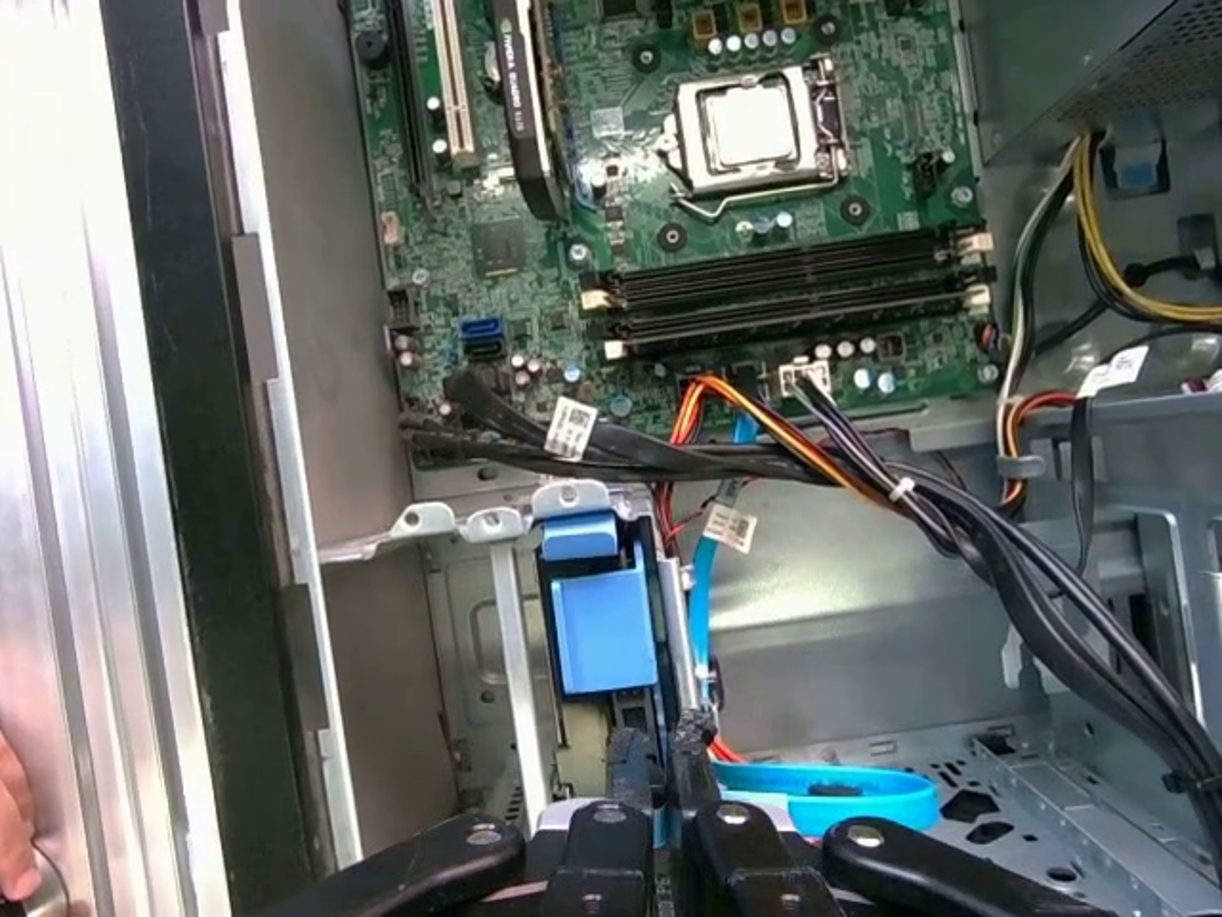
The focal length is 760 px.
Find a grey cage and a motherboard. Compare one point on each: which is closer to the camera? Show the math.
Grey cage: at (480, 526), depth ≈ 17.2 cm
Motherboard: at (745, 213), depth ≈ 30.9 cm
Depths: 17.2 < 30.9
Closer to the camera: grey cage
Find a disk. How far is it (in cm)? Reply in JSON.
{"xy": [589, 633], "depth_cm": 17.1}
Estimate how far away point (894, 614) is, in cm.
32.6
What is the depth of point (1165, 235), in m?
0.314
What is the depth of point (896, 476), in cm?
25.4
